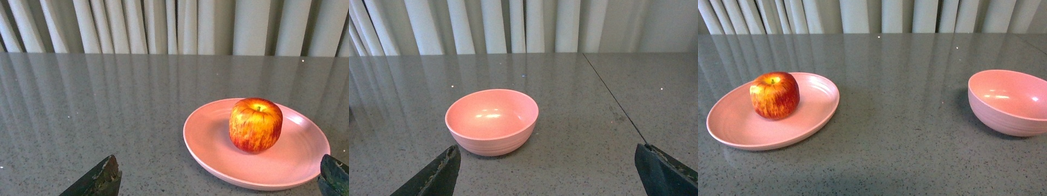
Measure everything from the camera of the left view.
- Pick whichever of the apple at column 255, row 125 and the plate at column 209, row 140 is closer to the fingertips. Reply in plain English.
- Looking at the apple at column 255, row 125 and the plate at column 209, row 140, the one closer to the robot's fingers is the apple.
